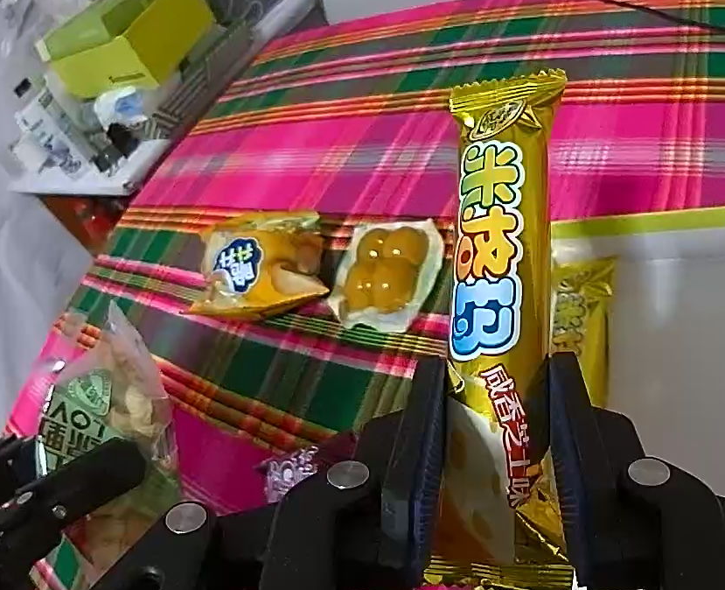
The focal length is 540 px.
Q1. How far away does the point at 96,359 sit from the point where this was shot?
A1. around 192mm

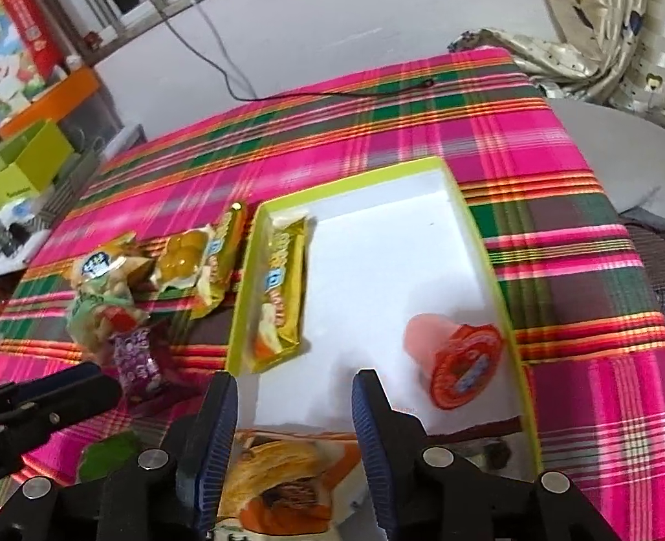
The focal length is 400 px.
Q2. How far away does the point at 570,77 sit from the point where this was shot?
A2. around 568mm

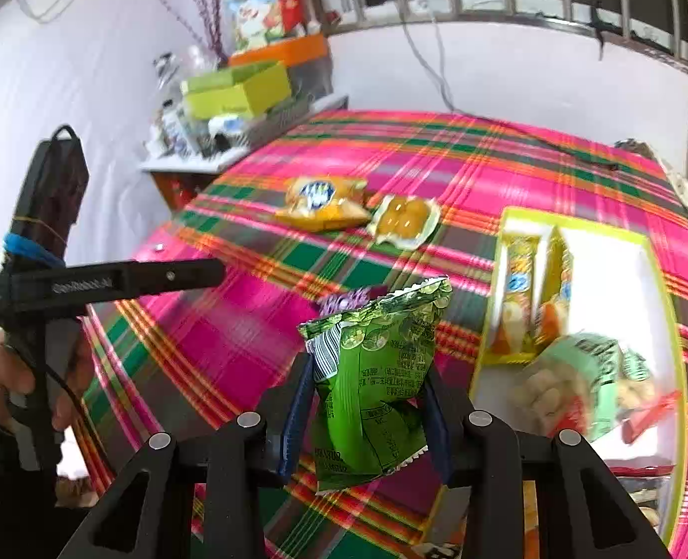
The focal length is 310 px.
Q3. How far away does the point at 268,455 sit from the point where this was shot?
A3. around 66mm

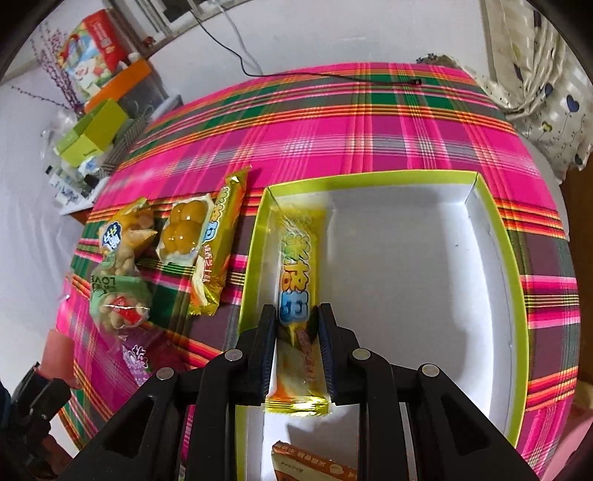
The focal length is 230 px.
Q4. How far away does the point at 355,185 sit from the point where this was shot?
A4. around 140mm

